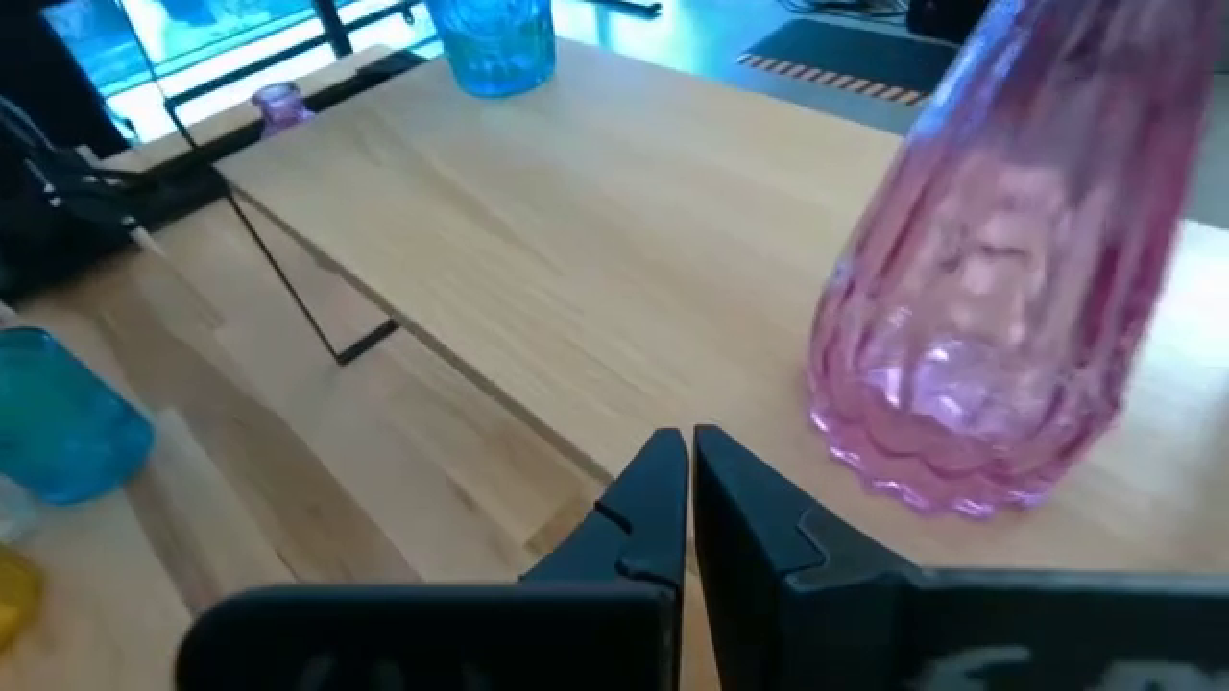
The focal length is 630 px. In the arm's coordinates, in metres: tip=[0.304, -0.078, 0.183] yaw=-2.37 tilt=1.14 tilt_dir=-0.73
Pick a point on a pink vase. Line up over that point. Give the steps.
Pink vase: pixel (988, 300)
Going straight down, the gripper lands at: (702, 577)
Offset right in the picture ≈ 0.068 m
Offset up in the picture ≈ 0.038 m
Picture right, in the arm's axes = (cos(yaw), sin(yaw)) = (cos(-2.37), sin(-2.37)) = (-0.717, -0.697)
Picture up, in the arm's axes = (-sin(yaw), cos(yaw)) = (0.697, -0.717)
Move = offset right × picture right + offset up × picture up = 0.068 × (-0.717, -0.697) + 0.038 × (0.697, -0.717) = (-0.022, -0.075) m
New position = tip + move = (0.304, -0.078) + (-0.022, -0.075) = (0.282, -0.153) m
Distance to move = √((-0.022)² + (-0.075)²) = 0.078 m
Lined up to begin with (within 0.02 m)? 0.078 ≥ 0.02, so no
